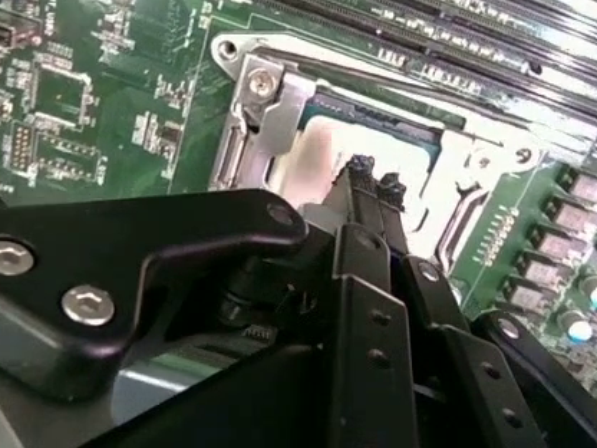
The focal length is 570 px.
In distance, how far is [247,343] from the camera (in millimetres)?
110

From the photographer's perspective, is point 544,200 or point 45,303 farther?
point 544,200

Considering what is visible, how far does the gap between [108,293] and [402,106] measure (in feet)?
0.379

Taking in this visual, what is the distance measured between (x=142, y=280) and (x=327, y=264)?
0.132 ft

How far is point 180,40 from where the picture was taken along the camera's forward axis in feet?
0.546

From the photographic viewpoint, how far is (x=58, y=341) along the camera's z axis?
6.6 cm

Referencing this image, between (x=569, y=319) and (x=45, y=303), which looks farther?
(x=569, y=319)

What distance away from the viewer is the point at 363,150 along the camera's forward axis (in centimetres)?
16.8

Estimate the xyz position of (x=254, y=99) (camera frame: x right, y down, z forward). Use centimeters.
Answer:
(-1.2, -3.6, 16.6)

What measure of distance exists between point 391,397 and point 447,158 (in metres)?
0.108

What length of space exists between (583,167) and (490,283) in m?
0.048

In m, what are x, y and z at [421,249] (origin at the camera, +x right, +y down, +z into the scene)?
(0.039, 0.008, 0.182)

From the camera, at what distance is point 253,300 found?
10.7 centimetres

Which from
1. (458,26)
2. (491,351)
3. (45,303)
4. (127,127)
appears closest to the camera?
(45,303)

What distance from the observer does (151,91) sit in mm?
173

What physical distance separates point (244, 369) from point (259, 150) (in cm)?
10.1

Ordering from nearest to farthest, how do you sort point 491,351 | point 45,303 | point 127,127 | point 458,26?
point 45,303 < point 491,351 < point 458,26 < point 127,127

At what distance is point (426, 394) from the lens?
92mm

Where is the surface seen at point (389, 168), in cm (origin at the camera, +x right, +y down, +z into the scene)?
(2.7, -1.6, 17.0)

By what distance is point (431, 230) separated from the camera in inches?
7.06

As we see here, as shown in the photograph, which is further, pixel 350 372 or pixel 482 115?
pixel 482 115

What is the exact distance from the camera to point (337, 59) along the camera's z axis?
0.535ft

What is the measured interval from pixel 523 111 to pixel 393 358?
11.2 centimetres
